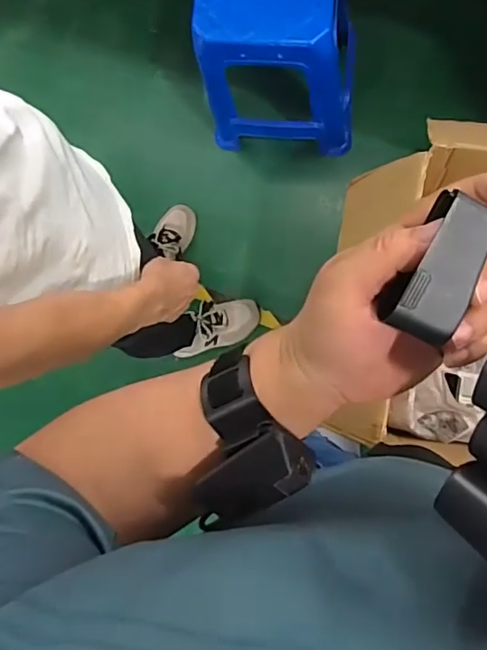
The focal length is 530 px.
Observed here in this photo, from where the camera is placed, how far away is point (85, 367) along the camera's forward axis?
59.83 inches

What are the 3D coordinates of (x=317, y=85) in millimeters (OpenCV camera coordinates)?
(173, -555, 1169)

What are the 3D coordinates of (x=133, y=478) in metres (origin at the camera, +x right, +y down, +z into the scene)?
(-0.065, 0.092, 0.348)

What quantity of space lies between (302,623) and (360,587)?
48mm

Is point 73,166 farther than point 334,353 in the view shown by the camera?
Yes

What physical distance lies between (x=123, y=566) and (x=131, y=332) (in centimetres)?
35.2

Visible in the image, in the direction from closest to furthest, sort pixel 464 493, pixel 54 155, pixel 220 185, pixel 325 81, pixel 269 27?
1. pixel 464 493
2. pixel 54 155
3. pixel 269 27
4. pixel 325 81
5. pixel 220 185

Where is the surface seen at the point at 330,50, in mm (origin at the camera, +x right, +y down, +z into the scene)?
(188, -595, 1083)

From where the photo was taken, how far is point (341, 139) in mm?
1437

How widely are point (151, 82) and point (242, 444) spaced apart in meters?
1.575

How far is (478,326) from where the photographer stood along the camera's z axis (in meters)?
0.267

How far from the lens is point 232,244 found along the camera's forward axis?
1547 millimetres

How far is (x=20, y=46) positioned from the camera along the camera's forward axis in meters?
1.738

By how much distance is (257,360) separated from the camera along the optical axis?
1.059 feet

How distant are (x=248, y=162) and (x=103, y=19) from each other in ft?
2.375

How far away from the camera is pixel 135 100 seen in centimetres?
160.8

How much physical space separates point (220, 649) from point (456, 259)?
195mm

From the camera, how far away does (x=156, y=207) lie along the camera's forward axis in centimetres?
151.2

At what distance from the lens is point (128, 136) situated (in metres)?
1.573

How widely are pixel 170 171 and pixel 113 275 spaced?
3.198ft

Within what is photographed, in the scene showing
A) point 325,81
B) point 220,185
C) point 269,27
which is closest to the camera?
point 269,27

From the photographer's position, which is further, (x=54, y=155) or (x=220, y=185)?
(x=220, y=185)
